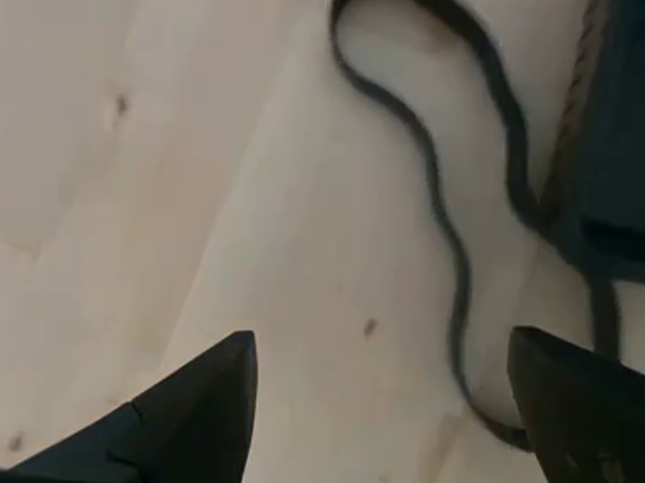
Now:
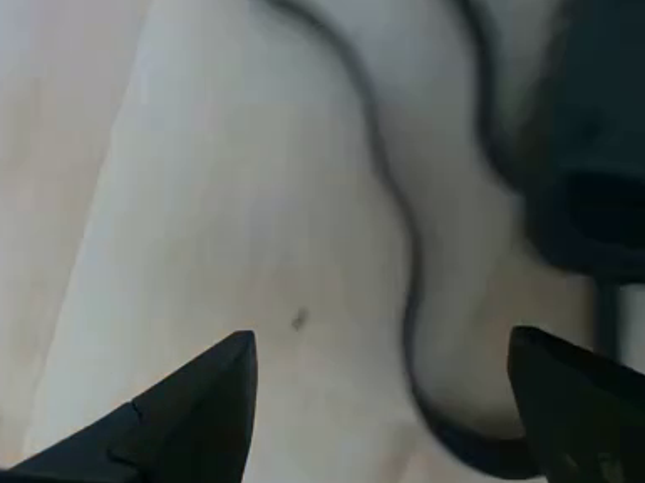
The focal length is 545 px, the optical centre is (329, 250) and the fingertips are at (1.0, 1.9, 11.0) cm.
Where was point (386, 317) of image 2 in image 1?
[437, 326]
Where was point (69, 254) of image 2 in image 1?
[189, 270]
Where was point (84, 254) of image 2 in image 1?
[201, 271]
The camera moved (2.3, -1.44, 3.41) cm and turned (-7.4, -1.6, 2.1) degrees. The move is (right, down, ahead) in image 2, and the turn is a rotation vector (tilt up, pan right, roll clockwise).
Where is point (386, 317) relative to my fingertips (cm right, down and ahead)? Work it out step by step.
In image 1: (437, 326)
Lens distortion: small
With the camera's turn undone = (437, 326) rotated by (7.4, 1.6, -2.1) degrees = (453, 251)
Disparity in x = 453 − 386 = 67 px
Pixels from centre = 453 − 329 = 124 px
Depth = (focal length × move right − pixels from centre × move ahead) / disparity = (545 × 2.3 − 124 × 3.41) / 67 = (1253.5 − 422.84) / 67 = 830.66 / 67 = 12.4 cm
Right of the camera = (x − centre x) × depth / focal length = (386 − 329) × 12.4 / 545 = 1.3 cm
Down from the camera = (y − centre y) × depth / focal length = (317 − 250) × 12.4 / 545 = 1.5 cm
From the fingertips = (right, down, depth) − fingertips = (1.3, 1.5, 12.4) − (1.0, 1.9, 11.0) = (0.3, -0.4, 1.4) cm
Between the fingers? maybe
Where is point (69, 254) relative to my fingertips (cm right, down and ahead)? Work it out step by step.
In image 1: (189, 270)
Lens distortion: small
With the camera's turn undone = (189, 270) rotated by (7.4, 1.6, -2.1) degrees = (204, 204)
Disparity in x = 204 − 69 = 135 px
Pixels from centre = 204 − 329 = -125 px
Depth = (focal length × move right − pixels from centre × move ahead) / disparity = (545 × 2.3 − (-125) × 3.41) / 135 = (1253.5 − (-426.25)) / 135 = 1679.75 / 135 = 12.4 cm
Right of the camera = (x − centre x) × depth / focal length = (69 − 329) × 12.4 / 545 = -5.9 cm
Down from the camera = (y − centre y) × depth / focal length = (254 − 250) × 12.4 / 545 = 0.1 cm
From the fingertips = (right, down, depth) − fingertips = (-5.9, 0.1, 12.4) − (1.0, 1.9, 11.0) = (-6.9, -1.8, 1.4) cm
Between the fingers? no
